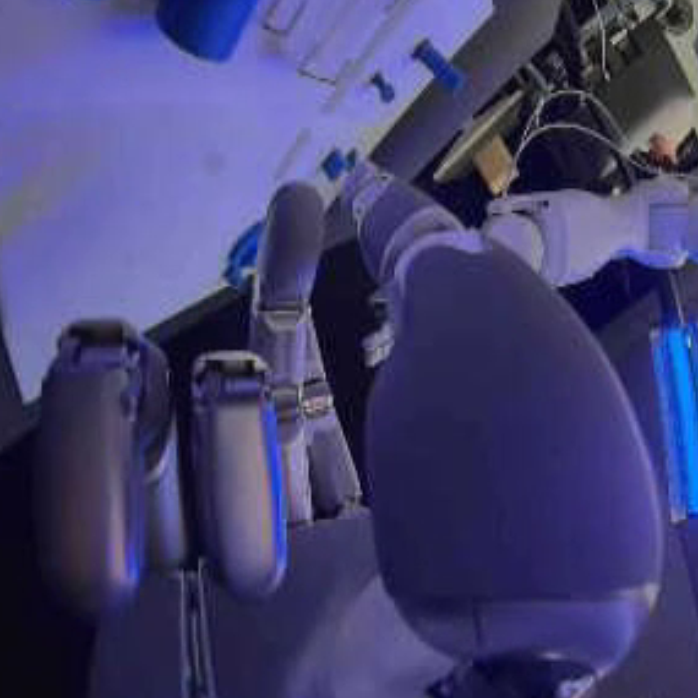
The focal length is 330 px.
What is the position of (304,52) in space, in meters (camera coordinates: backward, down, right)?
(-0.146, -0.125, -0.025)

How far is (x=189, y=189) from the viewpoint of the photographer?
19.9cm

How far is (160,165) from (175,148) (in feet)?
0.04

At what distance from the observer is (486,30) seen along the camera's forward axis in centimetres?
29.5

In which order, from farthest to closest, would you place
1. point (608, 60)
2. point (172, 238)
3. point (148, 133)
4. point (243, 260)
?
point (608, 60)
point (243, 260)
point (172, 238)
point (148, 133)

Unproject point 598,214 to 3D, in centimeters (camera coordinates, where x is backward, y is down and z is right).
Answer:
(-36.7, -14.9, 35.3)

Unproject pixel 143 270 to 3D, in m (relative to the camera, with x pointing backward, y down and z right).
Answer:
(-0.229, -0.047, -0.163)

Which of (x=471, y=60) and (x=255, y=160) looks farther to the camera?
(x=471, y=60)

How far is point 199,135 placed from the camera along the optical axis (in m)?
0.17

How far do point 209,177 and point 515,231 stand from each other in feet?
1.15

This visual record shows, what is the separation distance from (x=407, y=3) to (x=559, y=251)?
1.034ft

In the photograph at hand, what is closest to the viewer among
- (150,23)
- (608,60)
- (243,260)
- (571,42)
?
(150,23)

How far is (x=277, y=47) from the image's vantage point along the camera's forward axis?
0.15 m

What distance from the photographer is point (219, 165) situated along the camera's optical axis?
20.1 cm

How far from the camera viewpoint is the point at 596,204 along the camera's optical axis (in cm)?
36.7

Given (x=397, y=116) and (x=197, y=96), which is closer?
(x=197, y=96)

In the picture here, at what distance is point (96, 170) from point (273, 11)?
104 mm

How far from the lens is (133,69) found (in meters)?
0.10

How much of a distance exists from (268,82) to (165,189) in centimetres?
8.3

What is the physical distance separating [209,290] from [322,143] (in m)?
0.19

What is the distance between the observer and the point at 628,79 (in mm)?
940

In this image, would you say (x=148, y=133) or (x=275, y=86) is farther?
(x=275, y=86)

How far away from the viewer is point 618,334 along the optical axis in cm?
232.4
